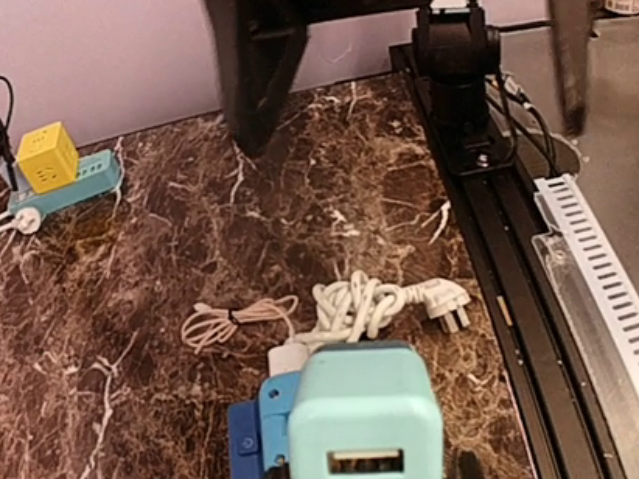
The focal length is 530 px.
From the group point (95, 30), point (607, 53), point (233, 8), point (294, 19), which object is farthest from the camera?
point (95, 30)

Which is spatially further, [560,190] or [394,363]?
[560,190]

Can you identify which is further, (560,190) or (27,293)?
(27,293)

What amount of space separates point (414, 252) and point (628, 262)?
0.194 meters

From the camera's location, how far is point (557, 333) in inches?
15.24

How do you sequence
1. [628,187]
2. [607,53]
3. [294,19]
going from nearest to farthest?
[294,19] → [628,187] → [607,53]

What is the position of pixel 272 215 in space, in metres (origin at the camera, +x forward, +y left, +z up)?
(0.548, 0.048, 0.025)

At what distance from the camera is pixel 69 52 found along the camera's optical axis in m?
0.714

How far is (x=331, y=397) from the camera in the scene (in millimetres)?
84

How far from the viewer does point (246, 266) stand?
506 mm

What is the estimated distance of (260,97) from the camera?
0.518 feet

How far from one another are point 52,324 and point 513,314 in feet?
1.461

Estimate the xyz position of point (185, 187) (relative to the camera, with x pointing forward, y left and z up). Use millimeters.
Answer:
(614, 158, 60)

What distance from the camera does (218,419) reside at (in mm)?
400

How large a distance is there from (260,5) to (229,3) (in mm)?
26

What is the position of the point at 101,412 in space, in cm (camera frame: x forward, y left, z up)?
(42.2, 18.8, -15.2)

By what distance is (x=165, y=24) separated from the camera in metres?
0.698

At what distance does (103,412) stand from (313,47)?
1.860 ft

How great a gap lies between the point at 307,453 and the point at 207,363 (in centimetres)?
37.5

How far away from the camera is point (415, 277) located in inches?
17.90

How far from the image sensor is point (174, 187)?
61.9cm

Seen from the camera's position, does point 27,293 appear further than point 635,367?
Yes

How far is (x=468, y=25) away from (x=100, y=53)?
1.780ft
